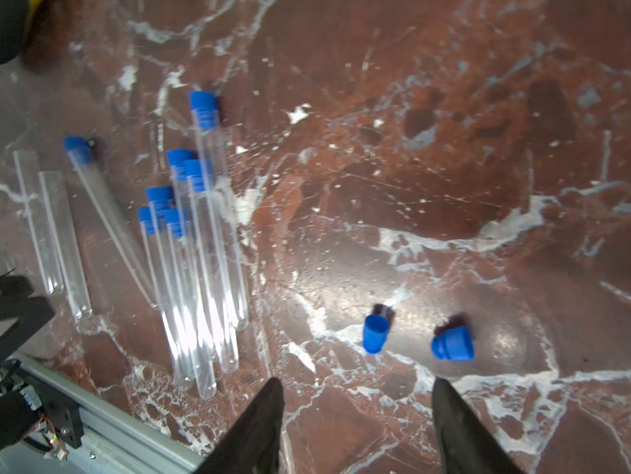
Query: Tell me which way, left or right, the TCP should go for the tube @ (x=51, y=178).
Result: Left.
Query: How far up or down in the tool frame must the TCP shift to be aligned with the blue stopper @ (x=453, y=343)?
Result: Down by 2.5 centimeters.
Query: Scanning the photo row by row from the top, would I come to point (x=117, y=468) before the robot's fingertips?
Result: No.
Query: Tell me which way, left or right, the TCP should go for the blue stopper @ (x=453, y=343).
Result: Right.
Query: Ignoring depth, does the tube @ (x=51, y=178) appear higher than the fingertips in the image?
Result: Yes.
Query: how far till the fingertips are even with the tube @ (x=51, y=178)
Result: Approximately 20.7 centimeters.
